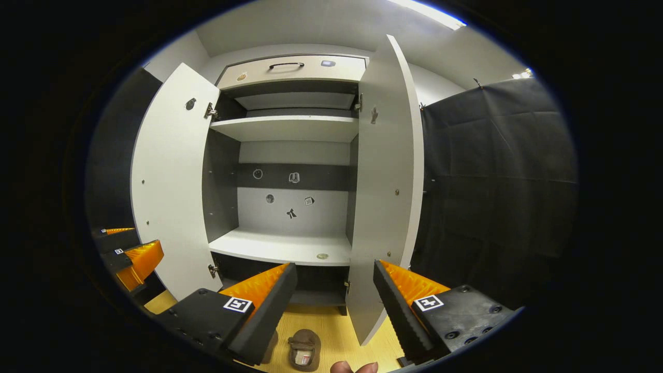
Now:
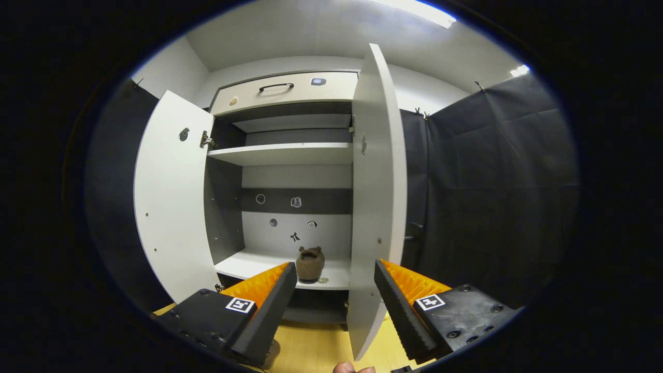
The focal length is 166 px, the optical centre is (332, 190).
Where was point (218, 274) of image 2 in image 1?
[212, 253]
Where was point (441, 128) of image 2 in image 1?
[436, 118]
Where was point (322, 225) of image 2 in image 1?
[319, 201]
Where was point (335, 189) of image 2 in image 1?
[335, 165]
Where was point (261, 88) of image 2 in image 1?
[271, 65]
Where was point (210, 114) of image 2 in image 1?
[217, 87]
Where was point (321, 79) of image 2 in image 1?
[331, 61]
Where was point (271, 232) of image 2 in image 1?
[267, 208]
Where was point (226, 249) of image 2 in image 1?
[220, 226]
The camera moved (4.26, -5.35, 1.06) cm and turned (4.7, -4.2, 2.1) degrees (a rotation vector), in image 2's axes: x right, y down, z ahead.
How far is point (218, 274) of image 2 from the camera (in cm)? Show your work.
Match in image 1: (212, 253)
Lens distortion: too large to triangulate
Depth ≈ 42.7 cm
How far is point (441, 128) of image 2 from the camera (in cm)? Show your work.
Match in image 1: (436, 118)
Lens distortion: too large to triangulate
Depth ≈ 96.2 cm
